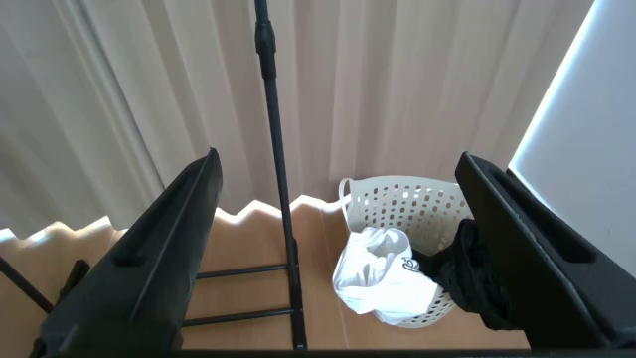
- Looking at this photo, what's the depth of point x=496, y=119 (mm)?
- Roughly 1219 mm from the viewpoint.
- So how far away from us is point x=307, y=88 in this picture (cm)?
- Around 101.2 cm.
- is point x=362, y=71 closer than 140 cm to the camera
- yep
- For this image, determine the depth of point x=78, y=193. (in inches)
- Its depth is about 44.8 in.
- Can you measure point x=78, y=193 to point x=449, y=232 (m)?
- I get 1.307 m.
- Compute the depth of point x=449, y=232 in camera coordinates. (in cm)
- The camera is 106.9 cm from point x=449, y=232.
